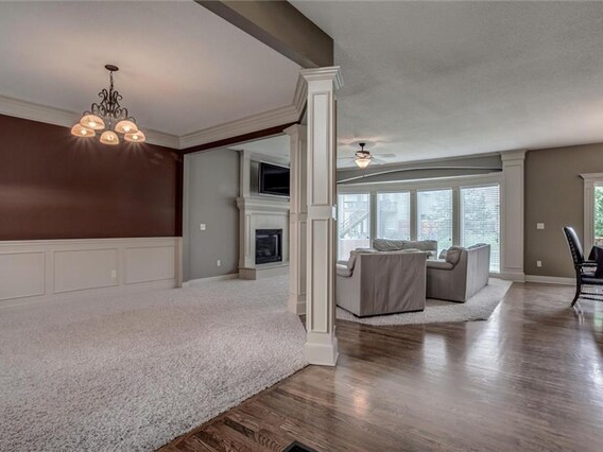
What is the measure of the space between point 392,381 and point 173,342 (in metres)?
2.03

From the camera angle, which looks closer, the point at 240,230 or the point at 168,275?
the point at 168,275

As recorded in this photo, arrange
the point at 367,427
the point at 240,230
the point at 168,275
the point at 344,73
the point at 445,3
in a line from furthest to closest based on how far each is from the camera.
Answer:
the point at 240,230 → the point at 168,275 → the point at 344,73 → the point at 445,3 → the point at 367,427

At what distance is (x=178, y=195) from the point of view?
618cm

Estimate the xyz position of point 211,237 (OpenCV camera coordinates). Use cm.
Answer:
(-183, 23, 675)

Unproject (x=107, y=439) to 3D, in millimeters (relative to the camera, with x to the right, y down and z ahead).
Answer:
(-1000, 1105, 1712)

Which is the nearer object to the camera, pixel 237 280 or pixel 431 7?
pixel 431 7

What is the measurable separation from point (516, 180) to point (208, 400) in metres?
7.11

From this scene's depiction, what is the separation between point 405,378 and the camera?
8.00 feet

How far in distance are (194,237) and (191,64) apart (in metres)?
3.78

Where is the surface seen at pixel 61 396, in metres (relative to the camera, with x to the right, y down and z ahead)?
(-1.55, 1.10, 2.14)

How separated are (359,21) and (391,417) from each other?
278cm

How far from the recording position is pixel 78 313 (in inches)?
164

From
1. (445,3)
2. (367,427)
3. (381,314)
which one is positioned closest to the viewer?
(367,427)

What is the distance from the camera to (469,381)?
7.82 ft

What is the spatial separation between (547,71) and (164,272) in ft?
20.1

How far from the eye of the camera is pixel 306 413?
1992 millimetres

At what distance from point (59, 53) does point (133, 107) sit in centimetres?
146

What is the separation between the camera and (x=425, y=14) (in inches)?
97.1

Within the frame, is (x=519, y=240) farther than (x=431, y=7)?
Yes

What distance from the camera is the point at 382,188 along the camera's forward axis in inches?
352

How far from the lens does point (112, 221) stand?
209 inches

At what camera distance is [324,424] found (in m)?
1.88
